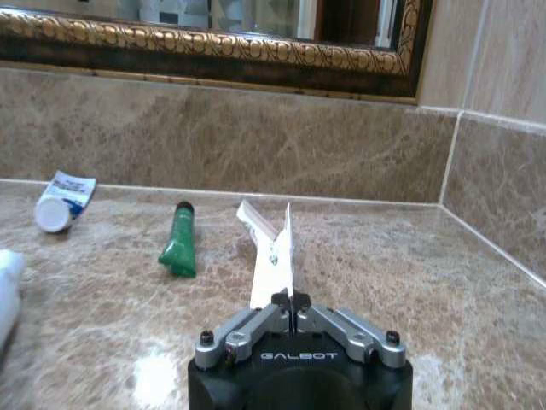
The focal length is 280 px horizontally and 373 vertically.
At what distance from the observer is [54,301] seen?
0.763ft

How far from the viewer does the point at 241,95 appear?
412mm

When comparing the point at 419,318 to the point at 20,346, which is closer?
the point at 20,346

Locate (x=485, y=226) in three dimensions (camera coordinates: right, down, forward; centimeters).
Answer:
(29.4, 1.8, 38.7)

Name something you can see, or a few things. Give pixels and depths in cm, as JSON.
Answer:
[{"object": "strip", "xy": [275, 251], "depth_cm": 25.5}]

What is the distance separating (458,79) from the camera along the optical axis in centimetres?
44.2

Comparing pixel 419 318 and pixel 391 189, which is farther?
pixel 391 189

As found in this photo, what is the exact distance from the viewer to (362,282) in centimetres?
28.9

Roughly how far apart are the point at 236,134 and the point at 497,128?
366 mm

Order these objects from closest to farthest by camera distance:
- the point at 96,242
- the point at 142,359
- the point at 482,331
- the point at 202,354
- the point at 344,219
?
the point at 202,354 < the point at 142,359 < the point at 482,331 < the point at 96,242 < the point at 344,219

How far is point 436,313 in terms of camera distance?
0.26m

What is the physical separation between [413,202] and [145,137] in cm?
44.5

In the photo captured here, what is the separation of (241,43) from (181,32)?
8.3 centimetres

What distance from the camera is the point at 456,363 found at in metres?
0.21

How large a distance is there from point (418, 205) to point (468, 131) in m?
0.11

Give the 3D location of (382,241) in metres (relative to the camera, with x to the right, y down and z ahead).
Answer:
(0.140, 0.031, 0.365)

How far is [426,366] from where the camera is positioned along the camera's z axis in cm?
21.1

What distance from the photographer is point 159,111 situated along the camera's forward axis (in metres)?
0.41
